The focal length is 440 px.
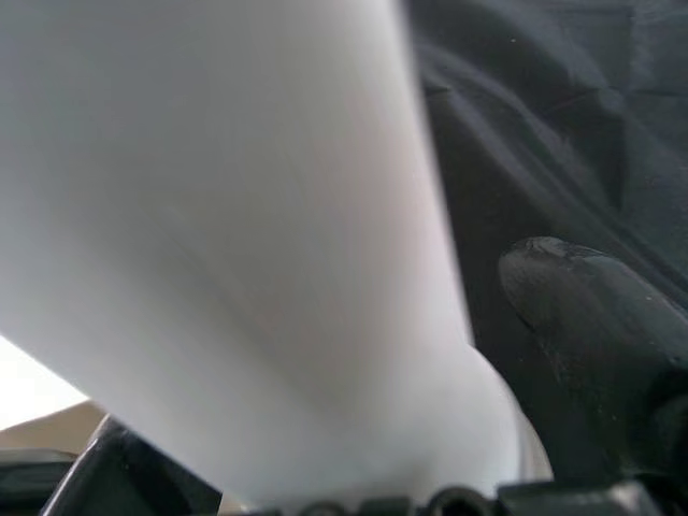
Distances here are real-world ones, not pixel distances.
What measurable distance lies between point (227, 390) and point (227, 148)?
0.163 ft

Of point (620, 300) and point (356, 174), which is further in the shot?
point (356, 174)

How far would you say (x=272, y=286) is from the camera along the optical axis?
7.9 centimetres

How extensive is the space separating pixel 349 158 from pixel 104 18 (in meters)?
0.053

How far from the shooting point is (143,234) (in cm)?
8.5

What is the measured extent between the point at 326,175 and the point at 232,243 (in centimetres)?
2.3

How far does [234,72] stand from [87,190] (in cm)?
3.8

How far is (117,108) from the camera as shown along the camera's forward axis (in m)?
0.082

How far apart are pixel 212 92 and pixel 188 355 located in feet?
0.173

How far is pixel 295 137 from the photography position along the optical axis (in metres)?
0.084

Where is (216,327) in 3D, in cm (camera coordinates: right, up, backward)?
(-2.5, -1.5, -8.4)

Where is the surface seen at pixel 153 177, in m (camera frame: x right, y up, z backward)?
(-0.037, 0.014, -0.085)

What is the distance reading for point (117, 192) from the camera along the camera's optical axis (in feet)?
0.275

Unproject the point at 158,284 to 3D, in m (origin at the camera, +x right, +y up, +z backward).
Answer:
(-0.036, -0.006, -0.085)

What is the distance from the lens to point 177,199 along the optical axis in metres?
0.087

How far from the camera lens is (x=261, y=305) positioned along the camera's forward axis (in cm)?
7.8

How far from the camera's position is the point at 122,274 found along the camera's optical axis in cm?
8.6

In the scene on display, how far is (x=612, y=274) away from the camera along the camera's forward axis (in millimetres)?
71

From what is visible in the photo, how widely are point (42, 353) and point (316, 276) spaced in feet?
0.152
